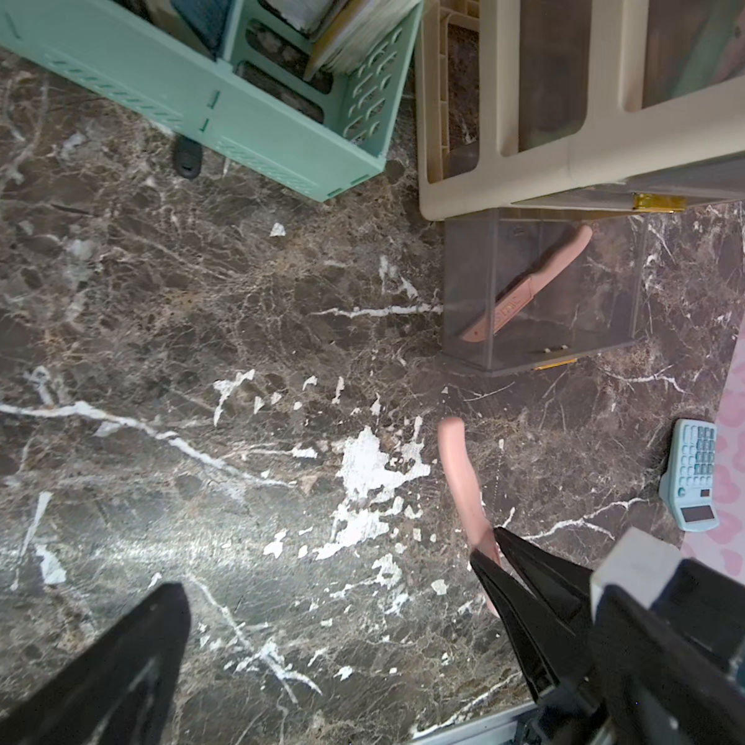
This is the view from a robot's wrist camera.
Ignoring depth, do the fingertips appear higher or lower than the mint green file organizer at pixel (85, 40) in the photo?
Lower

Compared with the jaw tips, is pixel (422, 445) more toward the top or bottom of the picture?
Top

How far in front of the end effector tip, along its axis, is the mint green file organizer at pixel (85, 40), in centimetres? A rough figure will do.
15

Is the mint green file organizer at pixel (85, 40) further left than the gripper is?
Yep

